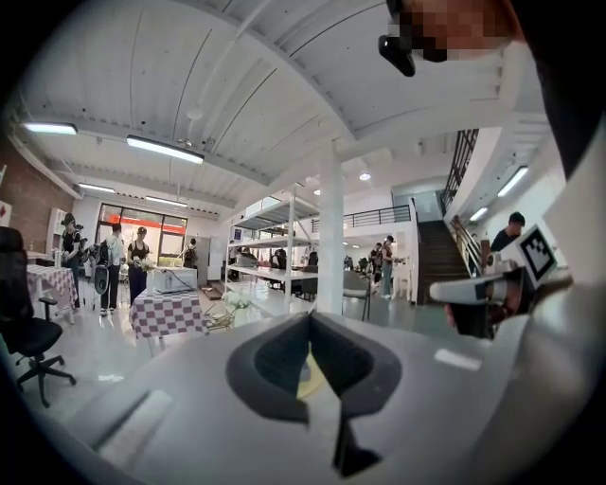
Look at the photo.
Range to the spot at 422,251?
2.43 meters
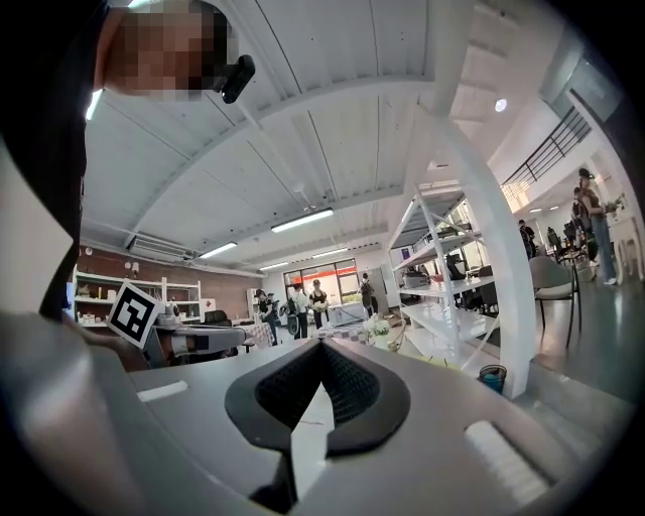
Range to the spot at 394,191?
2.48 meters
